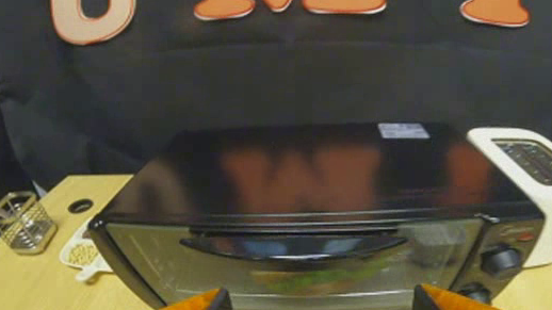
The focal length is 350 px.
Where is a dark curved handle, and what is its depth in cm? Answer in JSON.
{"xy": [286, 249], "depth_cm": 23.7}
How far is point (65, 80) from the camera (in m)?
0.686
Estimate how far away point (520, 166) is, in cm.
40.8
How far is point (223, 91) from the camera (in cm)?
69.2
